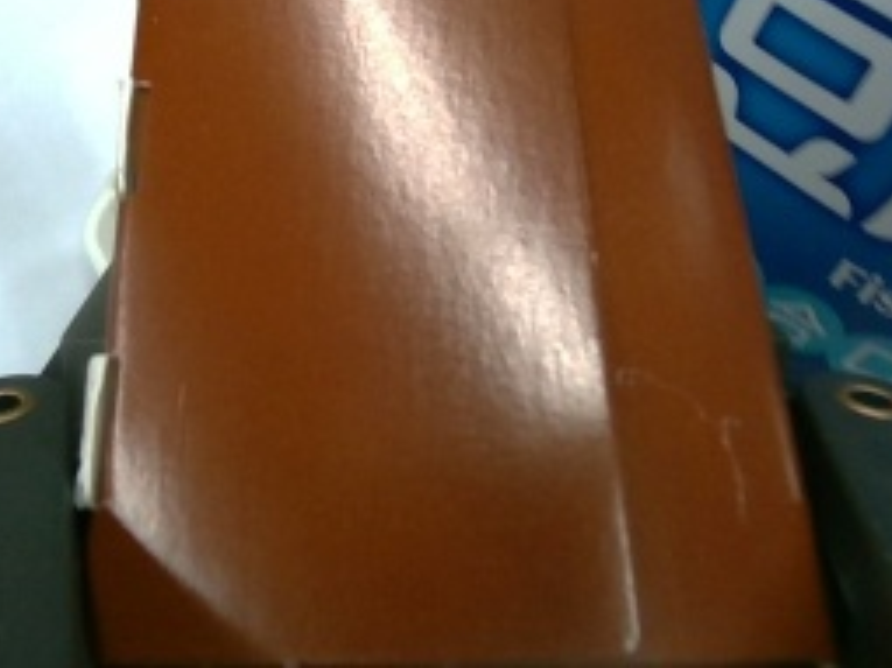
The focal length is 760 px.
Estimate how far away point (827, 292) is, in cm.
13.5
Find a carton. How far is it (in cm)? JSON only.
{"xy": [432, 337], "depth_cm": 7.3}
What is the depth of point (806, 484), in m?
0.071
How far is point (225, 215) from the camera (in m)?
0.079
